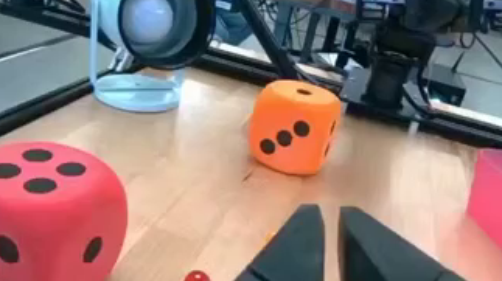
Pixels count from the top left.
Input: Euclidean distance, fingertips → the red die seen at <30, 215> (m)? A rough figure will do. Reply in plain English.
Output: The gap is 0.21 m.
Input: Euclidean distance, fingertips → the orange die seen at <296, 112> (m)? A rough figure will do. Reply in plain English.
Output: The gap is 0.40 m.
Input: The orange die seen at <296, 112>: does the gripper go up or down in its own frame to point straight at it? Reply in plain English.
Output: Go down.
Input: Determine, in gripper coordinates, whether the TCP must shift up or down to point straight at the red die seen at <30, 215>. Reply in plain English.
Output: It's down in the gripper's frame.
